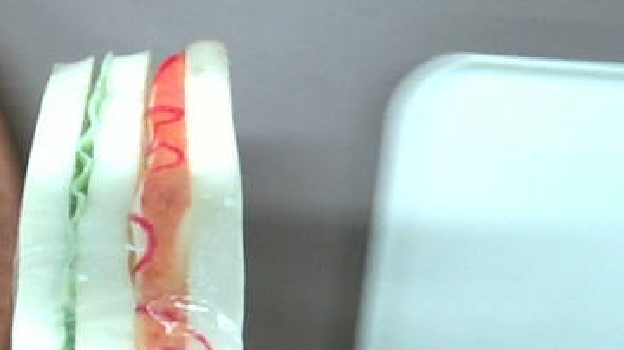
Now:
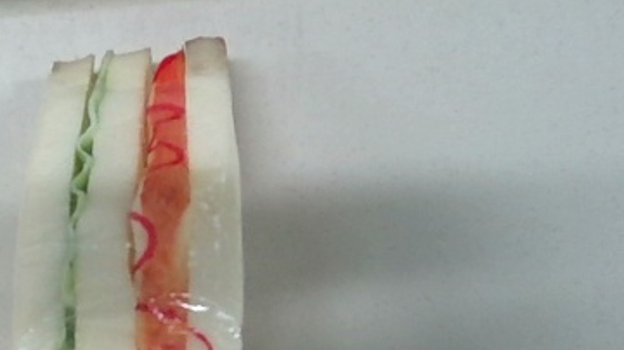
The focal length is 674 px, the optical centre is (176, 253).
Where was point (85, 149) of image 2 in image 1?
moved
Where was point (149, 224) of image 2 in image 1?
moved
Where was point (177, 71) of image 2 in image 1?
moved
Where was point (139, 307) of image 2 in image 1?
moved
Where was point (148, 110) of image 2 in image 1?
moved
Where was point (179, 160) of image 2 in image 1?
moved
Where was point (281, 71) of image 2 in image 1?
out of view
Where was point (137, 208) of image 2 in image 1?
moved
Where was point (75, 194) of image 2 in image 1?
moved
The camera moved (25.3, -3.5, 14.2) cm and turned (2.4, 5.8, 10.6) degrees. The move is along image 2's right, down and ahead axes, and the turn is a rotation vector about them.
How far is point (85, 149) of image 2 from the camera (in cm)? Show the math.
Match in image 1: it moved, so can't triangulate
Estimated depth: about 14.4 cm
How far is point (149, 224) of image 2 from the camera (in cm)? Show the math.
Match in image 1: it moved, so can't triangulate
Estimated depth: about 13.2 cm
